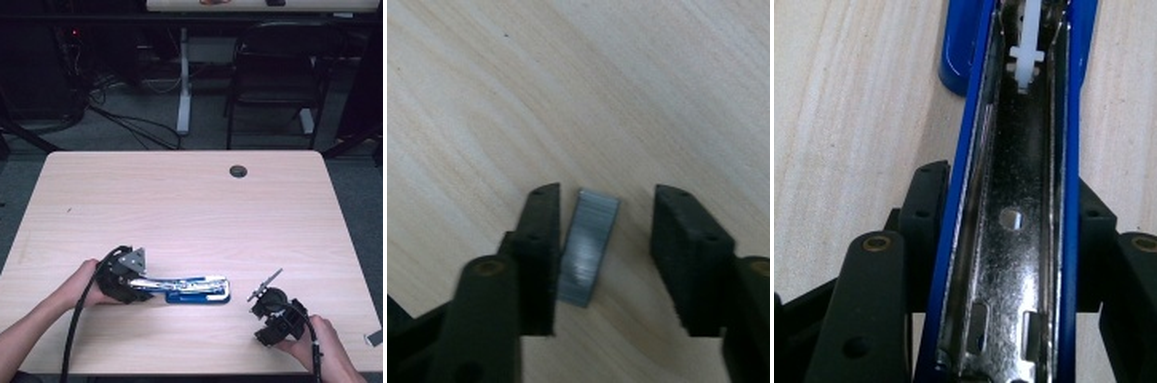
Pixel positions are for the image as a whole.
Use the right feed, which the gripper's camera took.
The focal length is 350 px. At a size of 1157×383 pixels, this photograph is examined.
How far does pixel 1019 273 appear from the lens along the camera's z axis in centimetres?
6.6

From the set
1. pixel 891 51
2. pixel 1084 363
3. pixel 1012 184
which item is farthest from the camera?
pixel 891 51

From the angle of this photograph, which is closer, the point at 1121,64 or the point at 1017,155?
the point at 1017,155

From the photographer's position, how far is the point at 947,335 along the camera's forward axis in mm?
61

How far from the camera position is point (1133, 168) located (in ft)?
0.390

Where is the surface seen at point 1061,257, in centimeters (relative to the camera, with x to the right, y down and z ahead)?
(1.9, 1.3, 6.6)

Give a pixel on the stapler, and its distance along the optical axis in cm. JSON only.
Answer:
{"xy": [1014, 222], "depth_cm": 7.0}

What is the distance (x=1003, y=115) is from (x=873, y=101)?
59 millimetres

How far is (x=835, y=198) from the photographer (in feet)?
0.374

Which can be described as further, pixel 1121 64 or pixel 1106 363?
pixel 1121 64

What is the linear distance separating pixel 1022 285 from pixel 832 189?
0.250ft

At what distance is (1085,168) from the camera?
11.8cm

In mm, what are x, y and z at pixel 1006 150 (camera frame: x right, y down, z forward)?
(9, -9, 77)

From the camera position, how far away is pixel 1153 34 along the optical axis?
12.9 cm

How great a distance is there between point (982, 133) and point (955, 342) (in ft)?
0.143

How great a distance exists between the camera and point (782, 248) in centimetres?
11.1

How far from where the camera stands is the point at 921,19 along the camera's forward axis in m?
0.128

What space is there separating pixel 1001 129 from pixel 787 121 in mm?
80
